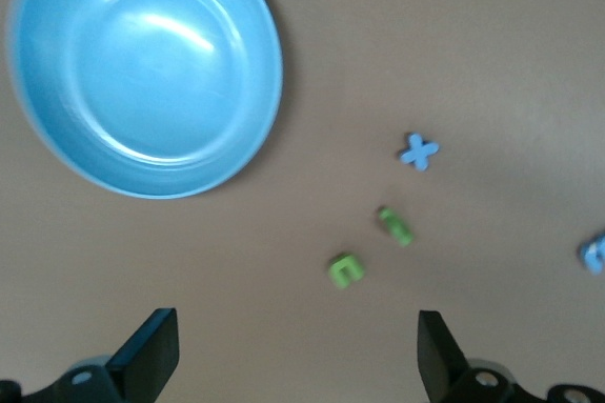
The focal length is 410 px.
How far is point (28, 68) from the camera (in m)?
0.301
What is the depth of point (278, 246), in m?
0.354
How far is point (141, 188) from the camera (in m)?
0.322
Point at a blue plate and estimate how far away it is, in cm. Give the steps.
Position in the image: (144, 58)
Opposite edges: (8, 61), (281, 61)
Apparent size = 281 - 8 = 273 px
Actual size ≈ 19.9 cm
Depth = focal length · actual size / apparent size = 410 · 19.9 / 273 = 29.9 cm
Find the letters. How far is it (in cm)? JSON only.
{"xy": [343, 270], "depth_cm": 35.6}
